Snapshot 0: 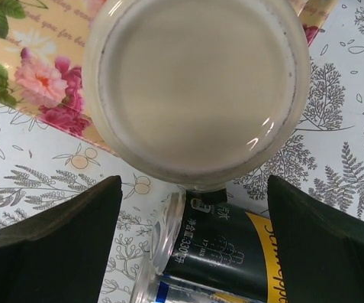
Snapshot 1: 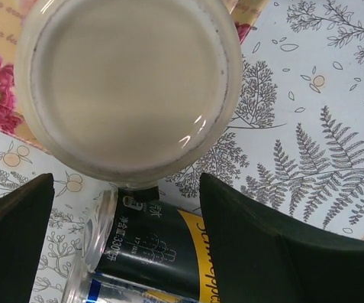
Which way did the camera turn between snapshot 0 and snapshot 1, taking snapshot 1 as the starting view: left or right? left
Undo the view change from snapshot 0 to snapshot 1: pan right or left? left
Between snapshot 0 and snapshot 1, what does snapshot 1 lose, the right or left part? left
